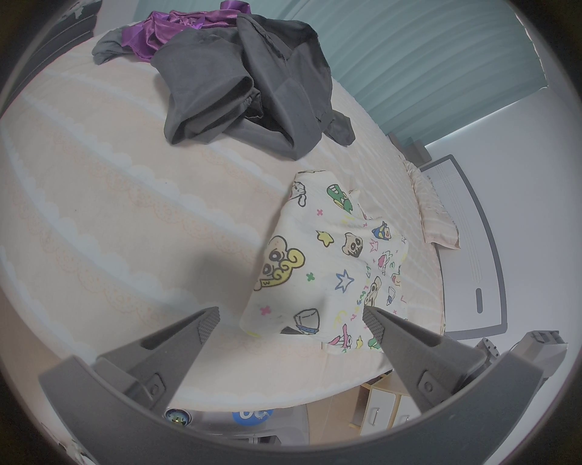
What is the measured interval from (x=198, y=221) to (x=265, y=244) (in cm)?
6.8

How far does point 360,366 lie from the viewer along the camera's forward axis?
183 millimetres

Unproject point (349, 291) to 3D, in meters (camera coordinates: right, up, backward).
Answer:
(0.060, -0.061, -0.150)

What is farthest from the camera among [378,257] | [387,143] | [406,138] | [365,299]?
[406,138]

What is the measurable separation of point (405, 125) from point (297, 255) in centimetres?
191.4

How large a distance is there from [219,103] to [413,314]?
61.4 centimetres

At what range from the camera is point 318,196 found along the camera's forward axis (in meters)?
0.176

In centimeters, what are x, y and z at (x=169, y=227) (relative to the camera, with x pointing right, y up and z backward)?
(-9.8, 0.4, -10.8)

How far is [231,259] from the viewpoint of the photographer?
0.132 m

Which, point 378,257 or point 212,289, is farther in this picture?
point 378,257

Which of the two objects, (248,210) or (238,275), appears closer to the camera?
(238,275)

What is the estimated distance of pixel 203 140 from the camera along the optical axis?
142 mm

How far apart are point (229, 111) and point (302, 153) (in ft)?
0.398

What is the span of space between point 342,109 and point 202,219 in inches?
26.43

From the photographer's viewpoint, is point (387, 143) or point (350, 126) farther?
point (387, 143)

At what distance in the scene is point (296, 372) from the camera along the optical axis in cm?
12.9

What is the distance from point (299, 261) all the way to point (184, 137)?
17.0 centimetres

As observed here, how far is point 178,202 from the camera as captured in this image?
0.117m

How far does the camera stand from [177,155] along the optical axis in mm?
126

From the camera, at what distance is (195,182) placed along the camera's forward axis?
132 mm

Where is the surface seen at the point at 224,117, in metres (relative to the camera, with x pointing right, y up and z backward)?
(-0.070, 0.121, -0.135)

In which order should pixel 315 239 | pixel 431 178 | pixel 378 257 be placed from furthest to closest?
1. pixel 431 178
2. pixel 378 257
3. pixel 315 239

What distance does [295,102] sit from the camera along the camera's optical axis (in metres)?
0.177
